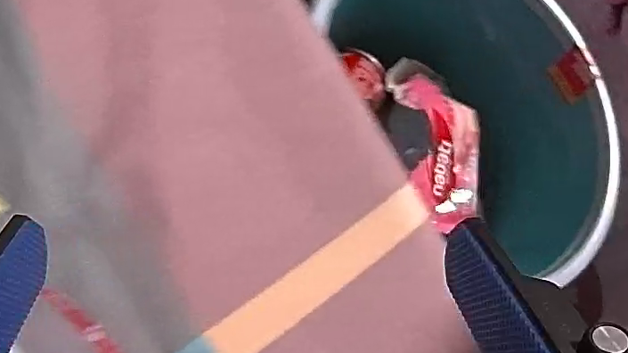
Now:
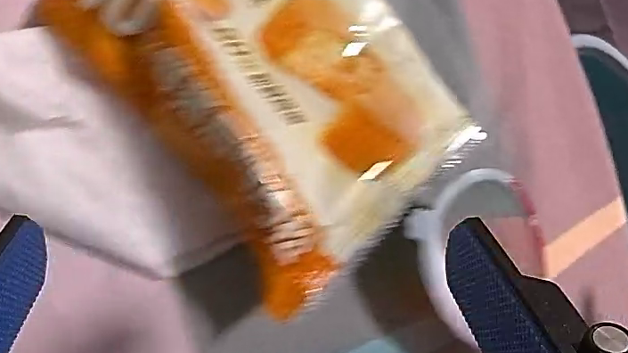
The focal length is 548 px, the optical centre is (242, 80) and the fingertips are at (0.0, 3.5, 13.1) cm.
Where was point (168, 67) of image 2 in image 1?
out of view
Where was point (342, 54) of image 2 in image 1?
out of view
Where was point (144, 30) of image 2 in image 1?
out of view
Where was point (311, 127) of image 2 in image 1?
out of view
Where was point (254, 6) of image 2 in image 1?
out of view
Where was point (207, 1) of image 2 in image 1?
out of view
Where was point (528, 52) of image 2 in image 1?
[167, 38]
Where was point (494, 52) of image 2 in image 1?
[93, 66]
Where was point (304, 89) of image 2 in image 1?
out of view
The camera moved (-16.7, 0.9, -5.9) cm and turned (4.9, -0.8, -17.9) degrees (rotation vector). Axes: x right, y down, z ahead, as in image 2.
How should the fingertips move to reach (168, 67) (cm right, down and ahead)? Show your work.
Same point in image 1: out of view, so can't triangulate
Depth by eye ≈ 15.7 cm
Right of the camera = (x − centre x) × depth / focal length = (168 − 242) × 15.7 / 548 = -2.1 cm
Down from the camera = (y − centre y) × depth / focal length = (67 − 80) × 15.7 / 548 = -0.4 cm
From the fingertips = (right, down, depth) − fingertips = (-2.1, -0.4, 15.7) − (0.0, 3.5, 13.1) = (-2.1, -3.9, 2.6) cm
Would closing now pinch that exact spot? no
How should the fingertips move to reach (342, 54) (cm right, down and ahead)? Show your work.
Same point in image 1: out of view, so can't triangulate
Depth by eye ≈ 18.4 cm
Right of the camera = (x − centre x) × depth / focal length = (342 − 242) × 18.4 / 548 = 3.4 cm
Down from the camera = (y − centre y) × depth / focal length = (54 − 80) × 18.4 / 548 = -0.9 cm
From the fingertips = (right, down, depth) − fingertips = (3.4, -0.9, 18.4) − (0.0, 3.5, 13.1) = (3.4, -4.4, 5.3) cm
Would closing now pinch that exact spot? no
